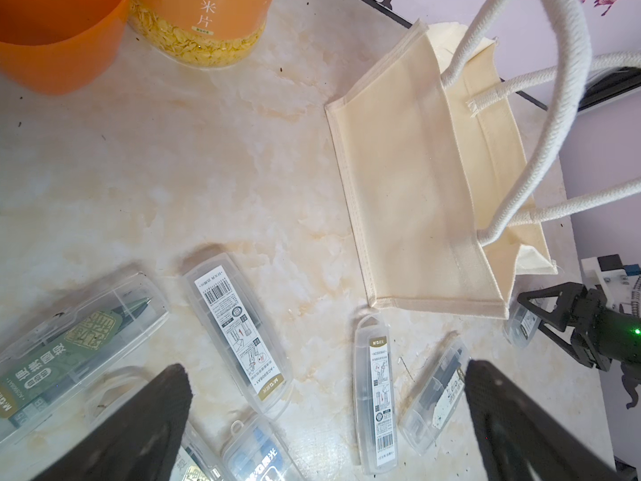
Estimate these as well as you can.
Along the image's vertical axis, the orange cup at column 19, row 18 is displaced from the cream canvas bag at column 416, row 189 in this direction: up.
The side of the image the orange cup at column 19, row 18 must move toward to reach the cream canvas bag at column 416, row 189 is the right.
